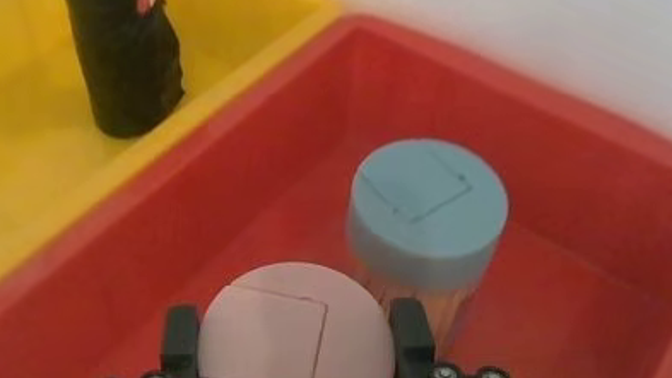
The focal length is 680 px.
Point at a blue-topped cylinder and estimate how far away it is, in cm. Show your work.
Position in the image: (424, 218)
Endpoints: (350, 201), (486, 266)
Span in pixels = √((486 - 350)² + (266 - 201)²) = 151 px
Physical span ≈ 4.6 cm
Distance from the camera = focal length · physical span / span in pixels = 680 · 4.6 / 151 = 20.7 cm
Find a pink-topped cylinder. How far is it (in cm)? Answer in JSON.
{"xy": [289, 358], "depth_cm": 16.5}
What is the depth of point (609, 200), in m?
0.265
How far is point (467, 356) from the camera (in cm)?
26.3
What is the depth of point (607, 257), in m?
0.280
